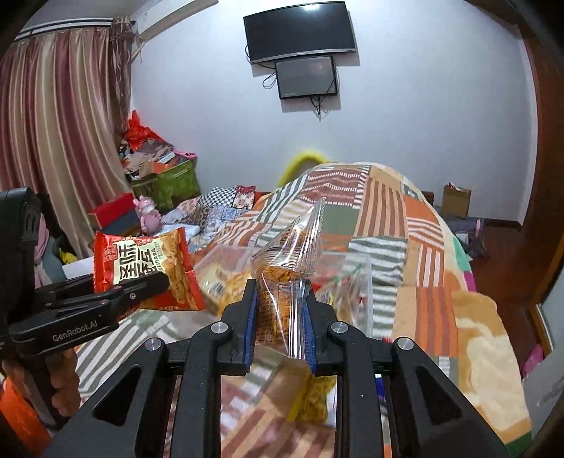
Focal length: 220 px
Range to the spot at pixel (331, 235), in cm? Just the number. 47.0
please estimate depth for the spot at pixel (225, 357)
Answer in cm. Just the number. 6.6
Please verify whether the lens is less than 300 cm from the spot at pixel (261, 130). Yes
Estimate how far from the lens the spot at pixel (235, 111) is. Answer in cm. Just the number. 146.7
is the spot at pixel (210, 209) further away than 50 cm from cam Yes
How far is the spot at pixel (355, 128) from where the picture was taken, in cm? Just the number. 130.3
